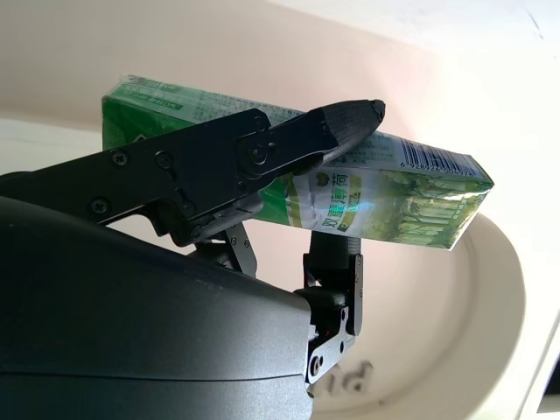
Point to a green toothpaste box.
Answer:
(351, 189)

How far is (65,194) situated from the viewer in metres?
0.07
